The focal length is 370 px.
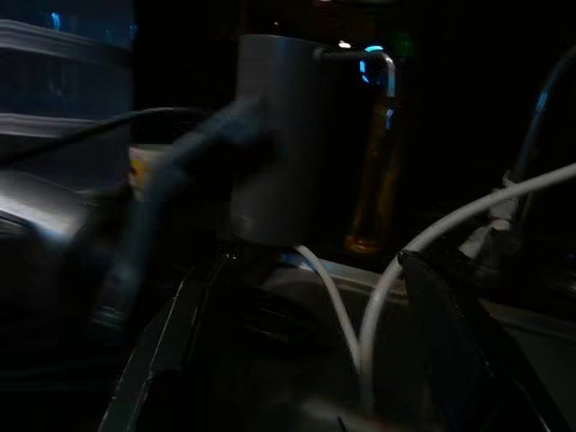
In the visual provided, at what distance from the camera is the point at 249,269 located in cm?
41.6

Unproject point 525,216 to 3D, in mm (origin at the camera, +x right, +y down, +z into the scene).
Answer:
(262, 13, 396)

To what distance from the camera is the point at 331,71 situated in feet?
1.329

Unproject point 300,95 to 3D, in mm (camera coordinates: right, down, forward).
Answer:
(16, -119, 403)

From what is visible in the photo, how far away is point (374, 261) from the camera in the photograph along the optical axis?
472mm

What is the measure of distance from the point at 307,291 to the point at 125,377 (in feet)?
1.288

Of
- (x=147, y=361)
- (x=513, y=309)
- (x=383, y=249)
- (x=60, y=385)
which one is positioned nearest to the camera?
(x=147, y=361)

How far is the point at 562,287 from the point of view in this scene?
427 mm

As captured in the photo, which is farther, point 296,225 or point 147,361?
point 296,225

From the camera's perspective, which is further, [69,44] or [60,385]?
[69,44]

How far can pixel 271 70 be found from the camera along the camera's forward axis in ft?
1.316

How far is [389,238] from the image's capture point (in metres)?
0.495

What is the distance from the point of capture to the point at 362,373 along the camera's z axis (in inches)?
11.90

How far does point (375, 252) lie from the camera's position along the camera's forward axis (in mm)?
480

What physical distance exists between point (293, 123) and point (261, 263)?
0.170 m

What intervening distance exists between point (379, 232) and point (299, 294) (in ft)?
0.435

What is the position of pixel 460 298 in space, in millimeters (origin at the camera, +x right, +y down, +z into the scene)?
(40, 21, 82)

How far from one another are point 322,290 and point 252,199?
14.1 cm

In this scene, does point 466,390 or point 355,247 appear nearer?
point 466,390

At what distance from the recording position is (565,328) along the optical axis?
397 mm

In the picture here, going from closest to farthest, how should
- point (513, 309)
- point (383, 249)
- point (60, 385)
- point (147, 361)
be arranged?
point (147, 361)
point (60, 385)
point (513, 309)
point (383, 249)

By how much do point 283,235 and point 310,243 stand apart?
4.6cm

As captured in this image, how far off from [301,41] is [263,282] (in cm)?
27.2
